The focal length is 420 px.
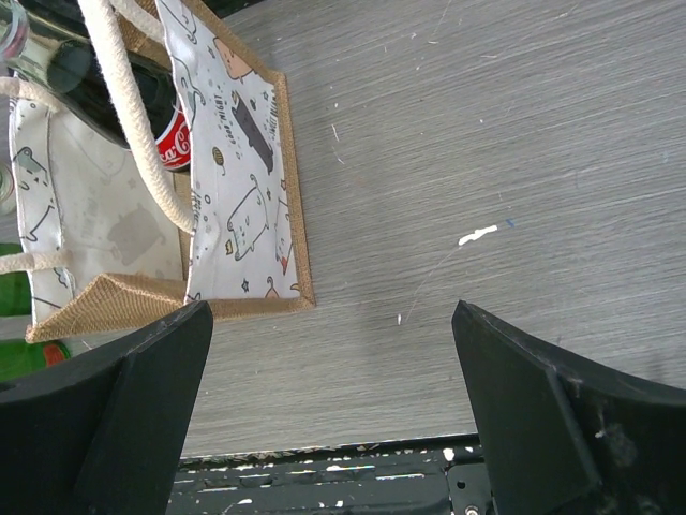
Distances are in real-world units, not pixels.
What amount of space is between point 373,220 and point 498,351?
0.842 ft

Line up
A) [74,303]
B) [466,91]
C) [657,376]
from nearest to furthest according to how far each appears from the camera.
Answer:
1. [74,303]
2. [657,376]
3. [466,91]

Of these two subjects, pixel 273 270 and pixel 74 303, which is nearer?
pixel 74 303

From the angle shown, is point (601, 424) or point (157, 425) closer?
point (601, 424)

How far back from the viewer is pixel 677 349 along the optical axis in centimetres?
29.2

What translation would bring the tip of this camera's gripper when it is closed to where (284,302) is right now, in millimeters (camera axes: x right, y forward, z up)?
(-40, 192, -14)

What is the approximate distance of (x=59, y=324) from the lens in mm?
257

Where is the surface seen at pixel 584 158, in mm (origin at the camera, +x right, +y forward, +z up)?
(187, 316, 79)

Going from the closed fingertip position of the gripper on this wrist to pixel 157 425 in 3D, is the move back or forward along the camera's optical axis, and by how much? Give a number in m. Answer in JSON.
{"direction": "back", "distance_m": 0.044}

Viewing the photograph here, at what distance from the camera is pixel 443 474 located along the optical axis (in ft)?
1.08

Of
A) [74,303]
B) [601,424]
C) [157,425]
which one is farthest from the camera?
[74,303]

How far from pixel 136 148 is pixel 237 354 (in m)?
0.25

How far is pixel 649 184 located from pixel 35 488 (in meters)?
0.37

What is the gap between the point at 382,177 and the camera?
0.36m

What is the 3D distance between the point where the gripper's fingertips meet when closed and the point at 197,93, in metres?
0.18

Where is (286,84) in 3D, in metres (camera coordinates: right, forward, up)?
(-0.047, 0.389, 0.165)

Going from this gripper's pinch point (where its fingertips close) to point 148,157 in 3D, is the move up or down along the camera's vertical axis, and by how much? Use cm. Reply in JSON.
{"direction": "up", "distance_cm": 6.2}

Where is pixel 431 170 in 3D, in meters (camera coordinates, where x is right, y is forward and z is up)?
(0.078, 0.348, 0.076)

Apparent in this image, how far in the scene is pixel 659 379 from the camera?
29.4cm

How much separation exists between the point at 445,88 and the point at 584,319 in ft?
0.70

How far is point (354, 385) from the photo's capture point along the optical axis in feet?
1.16

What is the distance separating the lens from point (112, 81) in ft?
0.51

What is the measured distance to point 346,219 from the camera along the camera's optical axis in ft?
1.20

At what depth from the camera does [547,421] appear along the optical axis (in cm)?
8.5

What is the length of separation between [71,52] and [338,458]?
33.6cm

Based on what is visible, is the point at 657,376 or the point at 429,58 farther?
the point at 429,58

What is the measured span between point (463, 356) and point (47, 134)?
32.5cm
